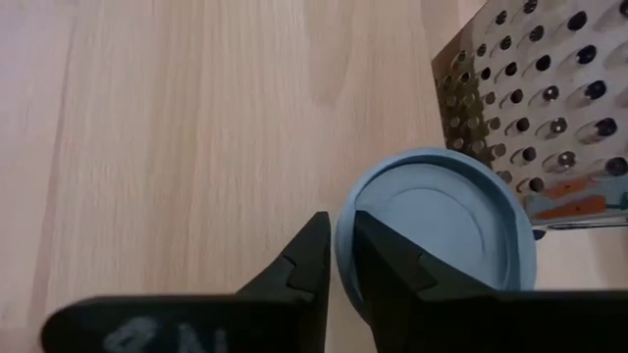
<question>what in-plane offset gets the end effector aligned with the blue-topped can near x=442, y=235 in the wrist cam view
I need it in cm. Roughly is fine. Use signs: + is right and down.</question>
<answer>3, 0</answer>
